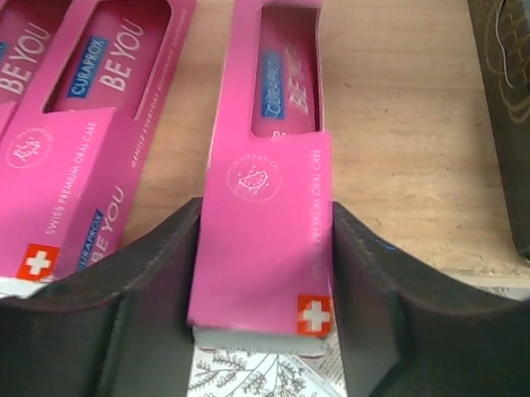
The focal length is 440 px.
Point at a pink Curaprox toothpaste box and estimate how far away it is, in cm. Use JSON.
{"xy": [262, 275], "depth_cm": 11.7}
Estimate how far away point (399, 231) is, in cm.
16.3
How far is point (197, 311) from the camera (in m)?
0.112
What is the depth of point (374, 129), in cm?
18.6
